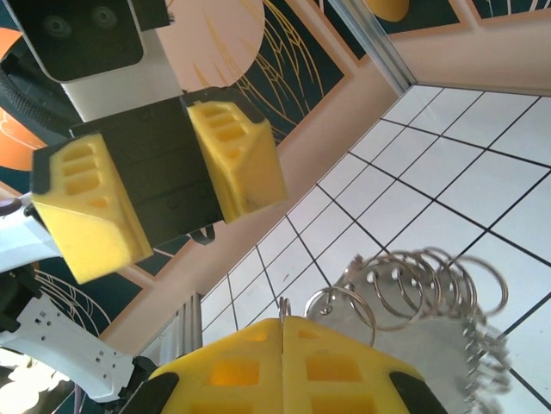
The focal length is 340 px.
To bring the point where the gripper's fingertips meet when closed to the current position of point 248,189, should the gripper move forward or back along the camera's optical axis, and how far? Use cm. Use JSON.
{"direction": "forward", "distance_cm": 1.9}

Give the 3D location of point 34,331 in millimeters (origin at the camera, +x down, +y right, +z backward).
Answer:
(151, -300, -420)

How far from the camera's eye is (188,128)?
16.8 centimetres

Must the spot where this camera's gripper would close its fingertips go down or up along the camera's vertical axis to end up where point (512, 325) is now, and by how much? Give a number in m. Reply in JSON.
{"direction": "down", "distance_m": 0.076}

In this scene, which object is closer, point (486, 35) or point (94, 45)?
point (94, 45)

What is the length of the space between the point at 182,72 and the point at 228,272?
1.490 ft

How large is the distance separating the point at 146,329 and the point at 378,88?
83.7cm

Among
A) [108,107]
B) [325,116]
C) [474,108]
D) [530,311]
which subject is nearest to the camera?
[108,107]

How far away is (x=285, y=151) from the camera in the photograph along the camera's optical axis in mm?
795

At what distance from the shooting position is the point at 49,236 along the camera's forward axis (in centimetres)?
27.8

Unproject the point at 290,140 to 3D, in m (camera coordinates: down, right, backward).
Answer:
(-0.162, 0.035, -0.785)

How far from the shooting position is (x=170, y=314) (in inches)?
35.10

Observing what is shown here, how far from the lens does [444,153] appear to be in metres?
0.534

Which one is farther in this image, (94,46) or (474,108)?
(474,108)

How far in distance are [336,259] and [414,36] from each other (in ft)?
1.456

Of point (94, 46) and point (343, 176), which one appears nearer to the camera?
point (94, 46)

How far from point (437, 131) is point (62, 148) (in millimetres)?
585

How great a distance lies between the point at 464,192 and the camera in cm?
45.9

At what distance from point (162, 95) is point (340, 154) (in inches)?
27.00

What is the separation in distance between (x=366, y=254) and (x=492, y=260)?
7.10 inches

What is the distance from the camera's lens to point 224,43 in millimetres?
684

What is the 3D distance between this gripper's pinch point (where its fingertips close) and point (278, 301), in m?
0.529

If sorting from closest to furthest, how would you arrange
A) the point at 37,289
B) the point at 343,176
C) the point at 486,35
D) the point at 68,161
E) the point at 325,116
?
1. the point at 68,161
2. the point at 37,289
3. the point at 486,35
4. the point at 343,176
5. the point at 325,116

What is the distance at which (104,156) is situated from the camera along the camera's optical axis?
12.5 cm

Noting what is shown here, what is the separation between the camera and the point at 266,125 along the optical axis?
129 millimetres

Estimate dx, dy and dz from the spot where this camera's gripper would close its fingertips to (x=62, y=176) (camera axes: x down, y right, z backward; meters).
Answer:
(-0.046, -0.075, -0.023)

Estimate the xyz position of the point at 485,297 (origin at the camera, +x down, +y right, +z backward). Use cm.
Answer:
(9.2, 22.1, -35.5)
